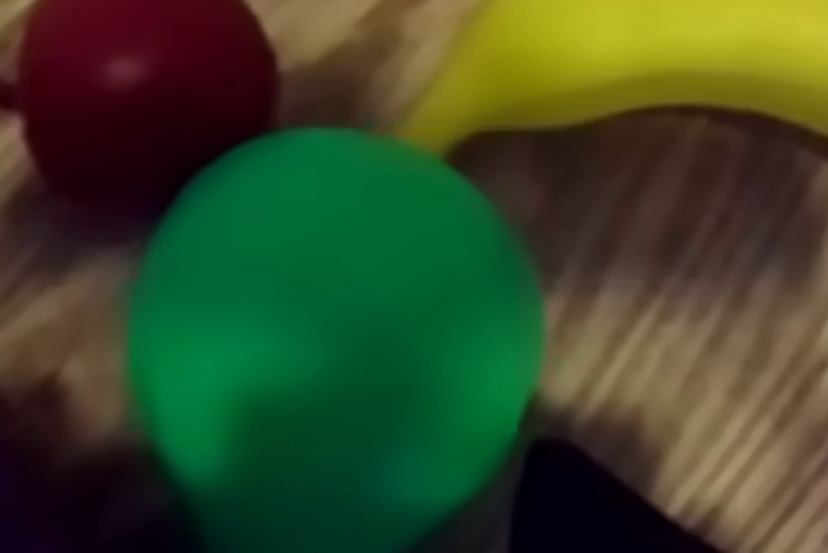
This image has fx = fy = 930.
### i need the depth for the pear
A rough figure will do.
121 mm.

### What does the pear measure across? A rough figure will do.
63 mm.

